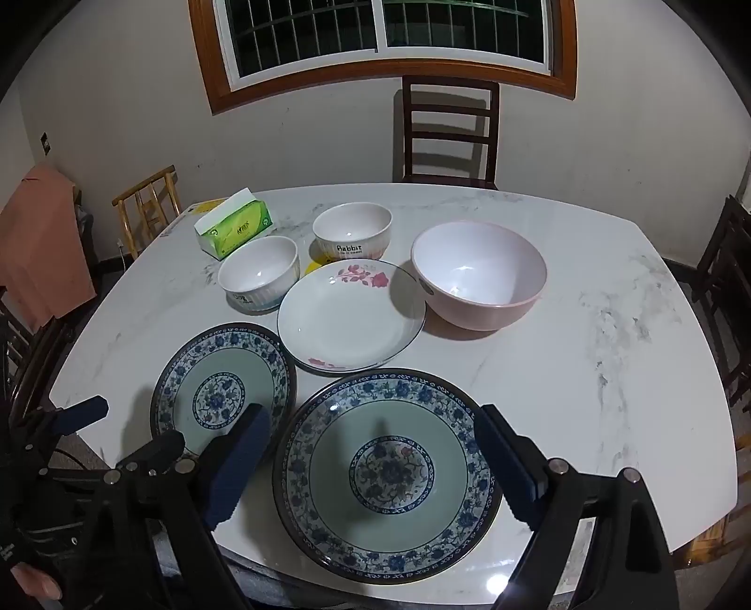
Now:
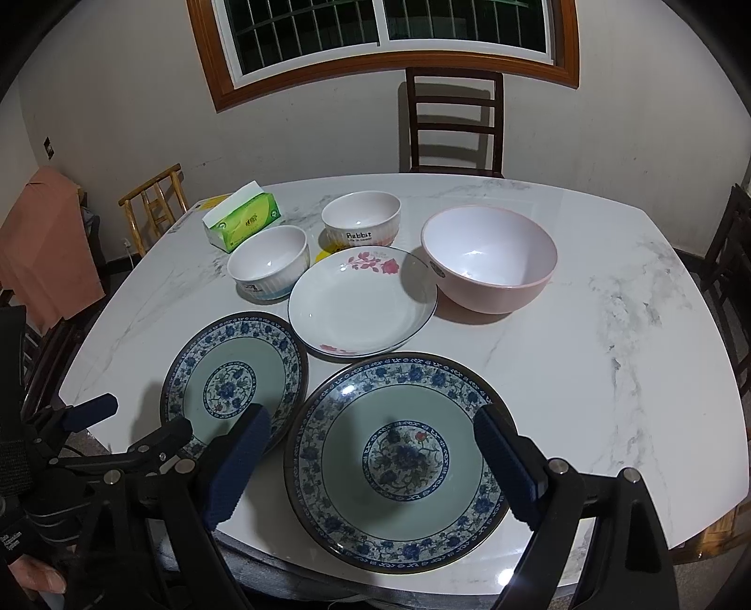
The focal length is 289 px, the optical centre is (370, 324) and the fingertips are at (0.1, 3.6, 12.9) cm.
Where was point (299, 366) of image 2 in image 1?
[287, 380]
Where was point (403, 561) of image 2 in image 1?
[388, 572]
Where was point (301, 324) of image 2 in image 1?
[289, 337]
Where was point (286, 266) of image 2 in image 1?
[276, 278]
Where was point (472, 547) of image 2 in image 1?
[456, 560]
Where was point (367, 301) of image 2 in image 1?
[356, 315]
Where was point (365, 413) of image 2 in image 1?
[352, 428]
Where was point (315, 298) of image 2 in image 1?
[305, 310]
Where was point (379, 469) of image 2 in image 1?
[365, 483]
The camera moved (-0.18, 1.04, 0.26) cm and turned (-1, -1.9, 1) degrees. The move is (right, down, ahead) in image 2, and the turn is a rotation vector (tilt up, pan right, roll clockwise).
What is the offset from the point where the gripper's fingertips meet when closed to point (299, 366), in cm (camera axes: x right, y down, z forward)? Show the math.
In image 1: (287, 380)
Lens distortion: small
Without the rotation = (287, 380) rotated by (1, 1.9, -1) degrees = (298, 376)
Shift in y = 376 − 366 = 10 px
Pixels from centre = 376 − 324 = 52 px
Depth = (focal length × move down − pixels from centre × move ahead) / shift = (289 × 1.04 − 52 × 0.26) / 10 = (300.56 − 13.52) / 10 = 287.04 / 10 = 28.7 cm
Right of the camera ≈ -7.3 cm
Down from the camera ≈ 4.3 cm
From the fingertips = (right, down, depth) − fingertips = (-7.3, 4.3, 28.7) − (0.1, 3.6, 12.9) = (-7.4, 0.7, 15.8) cm
Is that point where the fingertips would close? no
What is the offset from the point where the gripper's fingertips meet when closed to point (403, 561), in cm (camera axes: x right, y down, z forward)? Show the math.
In image 1: (388, 572)
Lens distortion: too large to triangulate
Depth ≈ 16.1 cm
Right of the camera ≈ 2.5 cm
Down from the camera ≈ 17.8 cm
From the fingertips = (right, down, depth) − fingertips = (2.5, 17.8, 16.1) − (0.1, 3.6, 12.9) = (2.4, 14.2, 3.2) cm
Is that point where the fingertips would close? no
